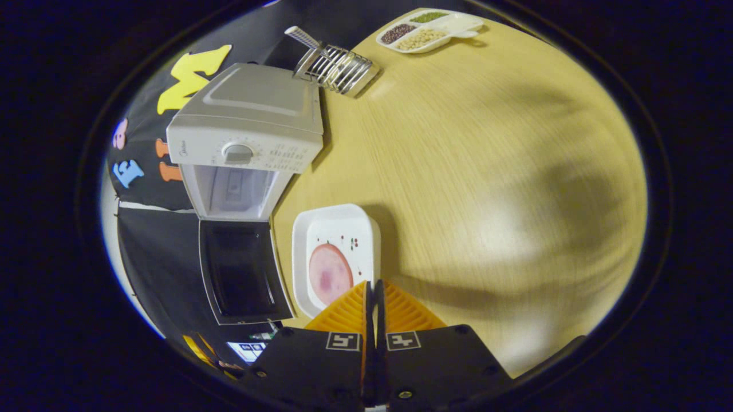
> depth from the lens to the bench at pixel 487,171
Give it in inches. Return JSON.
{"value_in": 3.9}
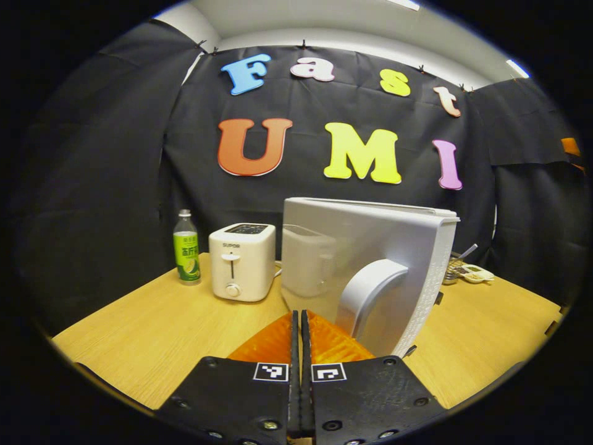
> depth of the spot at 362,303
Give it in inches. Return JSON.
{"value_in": 4.3}
